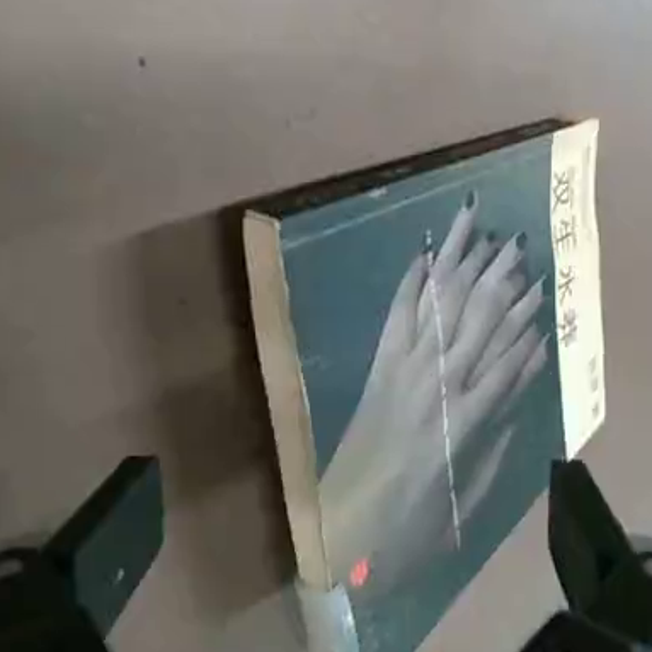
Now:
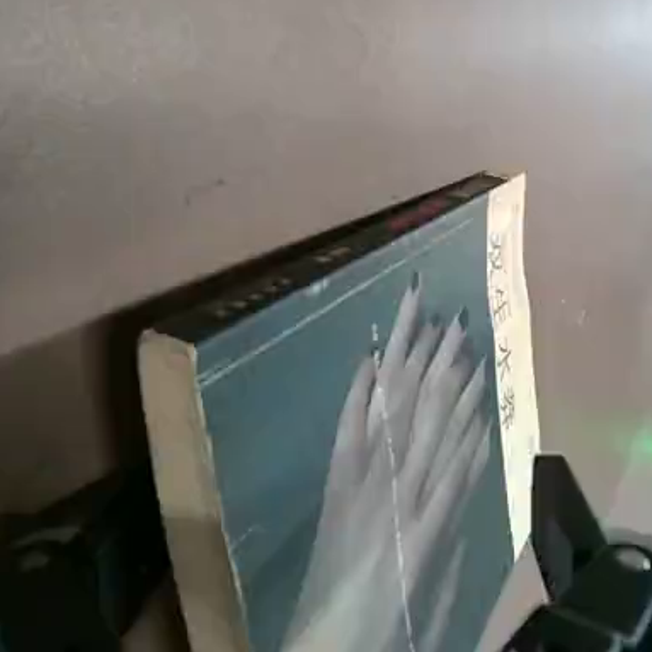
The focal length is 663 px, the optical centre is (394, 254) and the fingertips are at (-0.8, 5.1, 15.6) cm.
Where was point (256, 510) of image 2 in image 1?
[321, 346]
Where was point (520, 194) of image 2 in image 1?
[591, 138]
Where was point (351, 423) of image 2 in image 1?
[403, 304]
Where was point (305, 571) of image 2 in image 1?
[357, 405]
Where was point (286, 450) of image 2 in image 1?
[347, 310]
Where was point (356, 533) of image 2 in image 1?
[404, 391]
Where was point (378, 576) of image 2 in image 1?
[423, 430]
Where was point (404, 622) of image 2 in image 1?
[446, 473]
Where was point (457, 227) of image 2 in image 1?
[516, 160]
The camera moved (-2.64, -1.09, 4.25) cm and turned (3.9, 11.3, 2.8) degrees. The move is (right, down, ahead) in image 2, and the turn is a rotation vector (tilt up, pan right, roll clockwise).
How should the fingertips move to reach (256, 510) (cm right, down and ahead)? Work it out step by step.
In image 1: (321, 346)
Lens distortion: small
Without the rotation = (321, 346) rotated by (-3.9, -11.3, -2.8) degrees = (188, 405)
Shift in y = 405 - 510 = -105 px
Pixels from centre = 405 - 254 = 151 px
Depth = (focal length * move down - pixels from centre * move ahead) / shift = (663 * (-1.09) - 151 * 4.25) / (-105) = (-722.67 - 641.75) / (-105) = -1364.42 / (-105) = 13.0 cm
Right of the camera = (x - centre x) * depth / focal length = (256 - 394) * 13.0 / 663 = -2.7 cm
Down from the camera = (y - centre y) * depth / focal length = (510 - 254) * 13.0 / 663 = 5.0 cm
From the fingertips = (right, down, depth) - fingertips = (-2.7, 5.0, 13.0) - (-0.8, 5.1, 15.6) = (-1.9, -0.1, -2.6) cm
Between the fingers? maybe
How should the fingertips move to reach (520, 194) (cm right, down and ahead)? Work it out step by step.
In image 1: (591, 138)
Lens distortion: small
Without the rotation = (591, 138) rotated by (-3.9, -11.3, -2.8) degrees = (449, 182)
Shift in x = 449 - 520 = -71 px
Pixels from centre = 449 - 394 = 55 px
Depth = (focal length * move right - pixels from centre * move ahead) / shift = (663 * (-2.64) - 55 * 4.25) / (-71) = (-1750.32 - 233.75) / (-71) = -1984.07 / (-71) = 27.9 cm
Right of the camera = (x - centre x) * depth / focal length = (520 - 394) * 27.9 / 663 = 5.3 cm
Down from the camera = (y - centre y) * depth / focal length = (194 - 254) * 27.9 / 663 = -2.5 cm
From the fingertips = (right, down, depth) - fingertips = (5.3, -2.5, 27.9) - (-0.8, 5.1, 15.6) = (6.1, -7.6, 12.3) cm
Between the fingers? no
